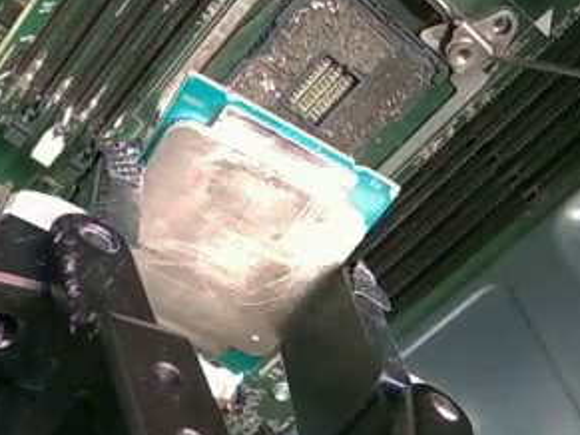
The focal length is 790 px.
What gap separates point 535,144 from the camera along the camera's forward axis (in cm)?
26.9

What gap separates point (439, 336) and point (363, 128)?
8.4cm

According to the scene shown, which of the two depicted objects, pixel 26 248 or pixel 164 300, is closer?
pixel 26 248

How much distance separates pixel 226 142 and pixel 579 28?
15.4 centimetres

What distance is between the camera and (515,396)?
24.9cm

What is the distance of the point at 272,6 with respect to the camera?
0.775 ft

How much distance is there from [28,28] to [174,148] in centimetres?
9.6

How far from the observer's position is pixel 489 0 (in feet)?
0.801

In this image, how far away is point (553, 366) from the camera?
246 mm

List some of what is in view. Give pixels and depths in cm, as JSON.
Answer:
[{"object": "cpu", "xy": [246, 230], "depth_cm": 14.5}]

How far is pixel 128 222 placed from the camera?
0.413 ft

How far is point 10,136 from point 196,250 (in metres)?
0.120

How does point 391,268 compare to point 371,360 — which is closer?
point 371,360

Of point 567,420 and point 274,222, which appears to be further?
point 567,420

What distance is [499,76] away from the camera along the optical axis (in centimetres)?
25.6

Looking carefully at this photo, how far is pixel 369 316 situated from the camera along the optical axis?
0.465 ft

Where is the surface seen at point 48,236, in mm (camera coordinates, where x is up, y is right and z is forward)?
(-3, -35, 111)

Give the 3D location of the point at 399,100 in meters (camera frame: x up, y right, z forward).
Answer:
(0.035, 0.033, 0.254)
